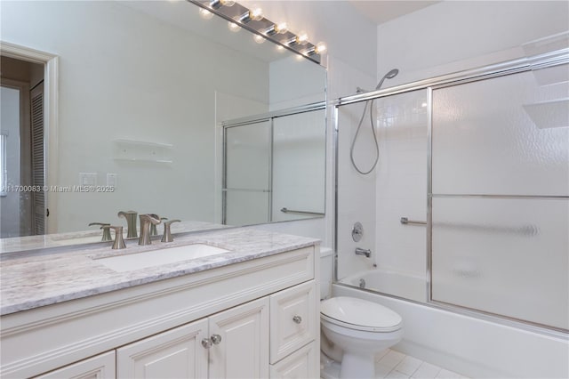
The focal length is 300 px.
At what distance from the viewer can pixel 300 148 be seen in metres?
2.13

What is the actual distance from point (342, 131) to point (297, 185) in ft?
2.03

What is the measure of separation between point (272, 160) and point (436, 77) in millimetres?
1125

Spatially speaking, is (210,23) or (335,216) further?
(335,216)

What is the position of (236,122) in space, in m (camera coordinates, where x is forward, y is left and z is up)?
(1.69, 0.27, 0.38)

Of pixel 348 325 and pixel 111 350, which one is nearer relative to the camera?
pixel 111 350

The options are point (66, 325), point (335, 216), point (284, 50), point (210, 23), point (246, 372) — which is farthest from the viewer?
point (335, 216)

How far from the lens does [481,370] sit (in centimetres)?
170

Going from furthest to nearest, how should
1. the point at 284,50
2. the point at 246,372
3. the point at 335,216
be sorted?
the point at 335,216 > the point at 284,50 > the point at 246,372

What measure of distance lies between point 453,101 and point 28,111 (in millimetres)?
2576

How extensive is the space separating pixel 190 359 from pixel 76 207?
2.41 feet

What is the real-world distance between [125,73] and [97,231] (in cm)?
67

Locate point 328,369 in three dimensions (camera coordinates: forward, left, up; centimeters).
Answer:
(180, -27, -109)

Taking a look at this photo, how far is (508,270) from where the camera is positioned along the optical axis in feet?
6.83

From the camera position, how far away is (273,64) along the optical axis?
1888 mm

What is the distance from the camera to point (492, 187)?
2.16m

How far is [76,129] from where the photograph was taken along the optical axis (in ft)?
3.76

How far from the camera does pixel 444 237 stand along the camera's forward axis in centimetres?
217

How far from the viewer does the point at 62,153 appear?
1115 mm

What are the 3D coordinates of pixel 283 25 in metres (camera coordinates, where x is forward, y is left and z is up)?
(1.82, 0.01, 1.00)

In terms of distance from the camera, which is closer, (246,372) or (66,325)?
(66,325)

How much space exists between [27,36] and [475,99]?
2616 millimetres

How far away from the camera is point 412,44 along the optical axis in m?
2.58
